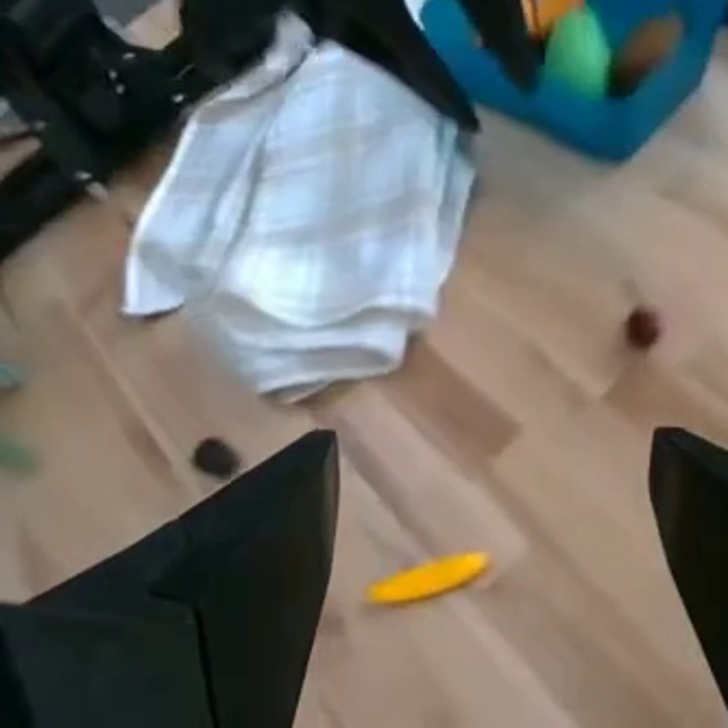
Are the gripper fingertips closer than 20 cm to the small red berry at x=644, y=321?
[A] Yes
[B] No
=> [B]
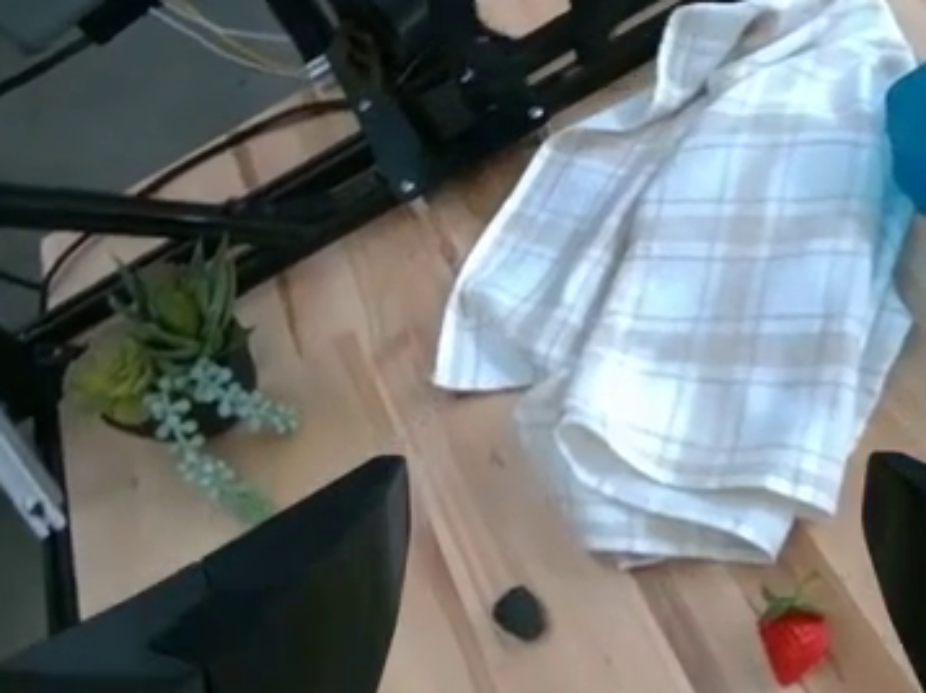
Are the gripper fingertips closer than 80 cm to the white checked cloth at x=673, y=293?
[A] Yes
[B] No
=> [A]
